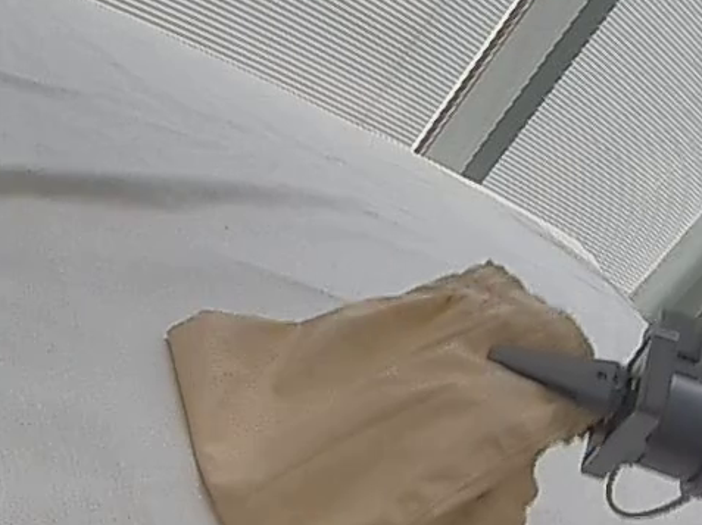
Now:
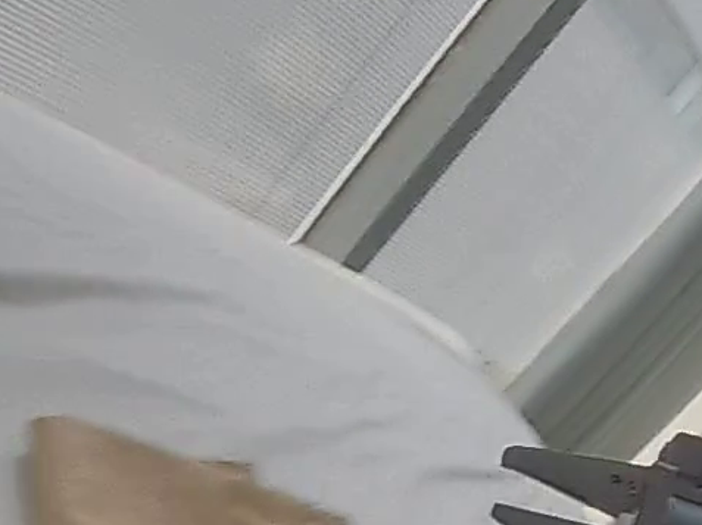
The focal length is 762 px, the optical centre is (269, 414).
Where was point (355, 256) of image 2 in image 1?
[474, 165]
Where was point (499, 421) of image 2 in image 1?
[629, 326]
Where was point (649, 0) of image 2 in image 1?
out of view
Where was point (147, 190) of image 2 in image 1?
[264, 105]
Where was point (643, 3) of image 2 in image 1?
out of view
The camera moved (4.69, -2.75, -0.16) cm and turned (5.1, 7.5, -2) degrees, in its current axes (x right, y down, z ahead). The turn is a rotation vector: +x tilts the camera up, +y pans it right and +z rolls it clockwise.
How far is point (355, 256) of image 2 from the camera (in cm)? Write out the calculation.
Match in image 1: (474, 165)
Lens distortion: too large to triangulate
Depth ≈ 158.0 cm
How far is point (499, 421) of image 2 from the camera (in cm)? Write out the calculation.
Match in image 1: (629, 326)
Lens distortion: too large to triangulate
Depth ≈ 143.8 cm
